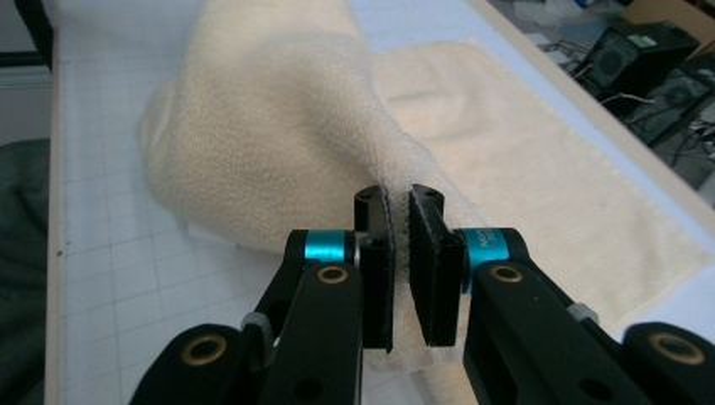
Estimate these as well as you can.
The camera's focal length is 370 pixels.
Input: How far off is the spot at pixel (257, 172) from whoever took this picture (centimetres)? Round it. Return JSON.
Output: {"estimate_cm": 17}
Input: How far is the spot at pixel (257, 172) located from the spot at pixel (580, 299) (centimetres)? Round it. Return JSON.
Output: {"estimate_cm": 25}
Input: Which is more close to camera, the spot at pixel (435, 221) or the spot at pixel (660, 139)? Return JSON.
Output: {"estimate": "spot at pixel (435, 221)"}
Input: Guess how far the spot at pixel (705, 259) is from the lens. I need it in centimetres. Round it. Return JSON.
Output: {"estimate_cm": 32}
